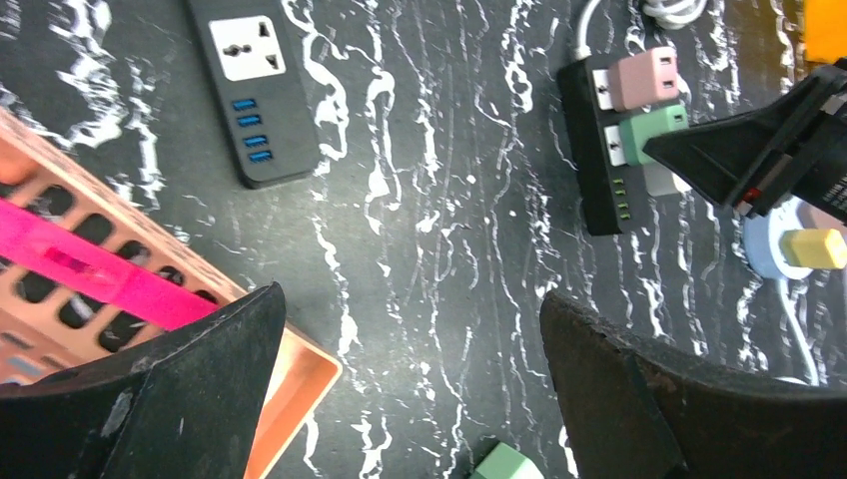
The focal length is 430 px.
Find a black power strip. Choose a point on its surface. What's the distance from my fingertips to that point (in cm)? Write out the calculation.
Where the fingertips would meet: at (408, 295), depth ≈ 14.9 cm
Black power strip: at (248, 54), depth ≈ 25.4 cm
Forward = object depth - fingertip depth = 25.4 - 14.9 = 10.5 cm
Right of the fingertips ≈ -9.7 cm
Down from the fingertips ≈ -13.0 cm
Straight-line distance = √(forward² + right² + down²) = √(10.5² + (-9.7)² + (-13.0)²) = 19.3 cm
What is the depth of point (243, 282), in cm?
27.9
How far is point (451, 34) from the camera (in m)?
0.346
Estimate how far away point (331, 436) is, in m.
0.303
